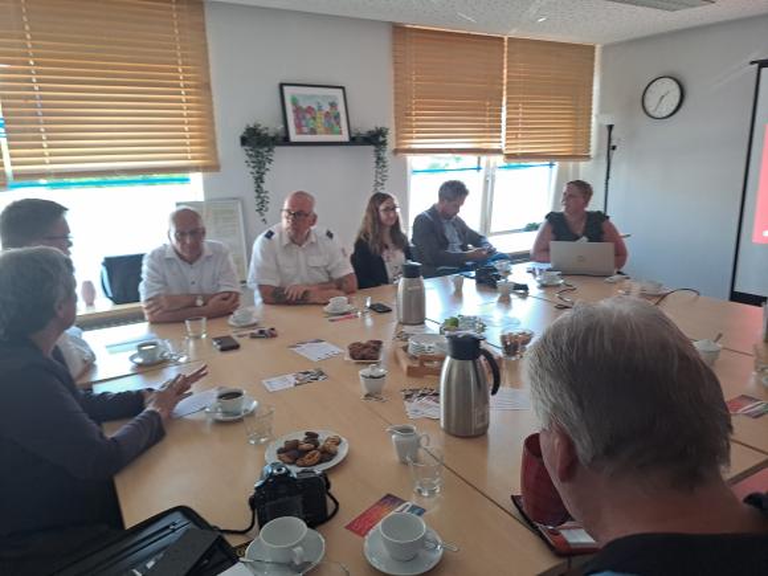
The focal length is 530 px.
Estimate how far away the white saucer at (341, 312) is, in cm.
261.1
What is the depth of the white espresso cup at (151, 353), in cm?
203.1
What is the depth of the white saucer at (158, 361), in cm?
204.1
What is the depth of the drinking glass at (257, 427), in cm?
143.4
